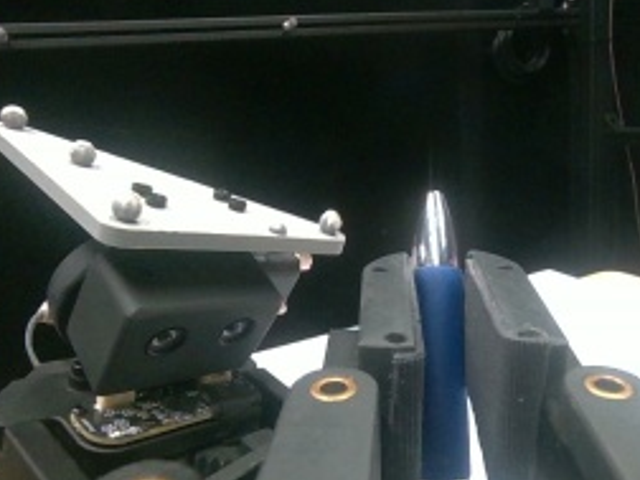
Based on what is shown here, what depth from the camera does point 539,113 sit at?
1.378 meters

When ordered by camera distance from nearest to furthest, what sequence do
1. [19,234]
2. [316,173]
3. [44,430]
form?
[44,430] < [19,234] < [316,173]

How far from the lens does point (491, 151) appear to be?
4.427ft

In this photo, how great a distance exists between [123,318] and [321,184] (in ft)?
3.613

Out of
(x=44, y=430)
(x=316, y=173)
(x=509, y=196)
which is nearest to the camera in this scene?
(x=44, y=430)

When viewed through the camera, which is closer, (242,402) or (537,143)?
(242,402)

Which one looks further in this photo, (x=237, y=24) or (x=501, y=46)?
(x=501, y=46)

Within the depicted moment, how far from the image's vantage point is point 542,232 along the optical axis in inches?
56.61

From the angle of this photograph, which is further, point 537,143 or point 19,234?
point 537,143

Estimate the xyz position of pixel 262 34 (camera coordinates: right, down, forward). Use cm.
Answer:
(-10.5, -38.8, 107.6)

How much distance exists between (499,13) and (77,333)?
1.294 meters

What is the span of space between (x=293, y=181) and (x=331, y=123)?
0.151m

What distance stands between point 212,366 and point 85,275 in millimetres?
42

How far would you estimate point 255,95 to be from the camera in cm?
113.8

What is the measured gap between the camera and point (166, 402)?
145 millimetres

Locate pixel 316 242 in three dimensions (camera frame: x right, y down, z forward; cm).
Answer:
(-0.1, 0.1, 14.2)

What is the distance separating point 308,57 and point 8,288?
2.346 feet

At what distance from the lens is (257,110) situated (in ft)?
3.755

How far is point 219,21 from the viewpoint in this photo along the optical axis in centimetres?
105.3

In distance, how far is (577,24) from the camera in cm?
130.6

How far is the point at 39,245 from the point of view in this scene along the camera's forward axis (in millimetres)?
1041

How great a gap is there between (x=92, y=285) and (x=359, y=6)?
46.07 inches

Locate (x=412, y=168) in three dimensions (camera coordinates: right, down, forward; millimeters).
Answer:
(218, -166, 1284)
